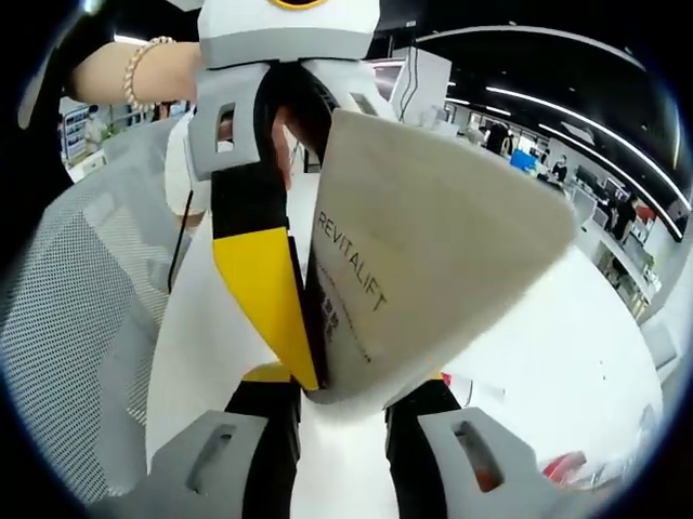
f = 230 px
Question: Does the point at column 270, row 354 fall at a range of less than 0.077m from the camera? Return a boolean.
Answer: False

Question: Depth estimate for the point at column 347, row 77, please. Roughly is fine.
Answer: 0.08m.

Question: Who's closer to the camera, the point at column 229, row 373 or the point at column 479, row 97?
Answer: The point at column 229, row 373.

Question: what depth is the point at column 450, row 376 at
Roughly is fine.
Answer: 0.16m.

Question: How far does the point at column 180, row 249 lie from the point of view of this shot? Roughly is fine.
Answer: 0.28m.

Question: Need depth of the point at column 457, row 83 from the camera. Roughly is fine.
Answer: 3.69m.

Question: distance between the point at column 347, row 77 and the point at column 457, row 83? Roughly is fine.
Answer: 6.10m.

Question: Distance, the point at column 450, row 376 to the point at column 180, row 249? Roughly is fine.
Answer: 0.38m.

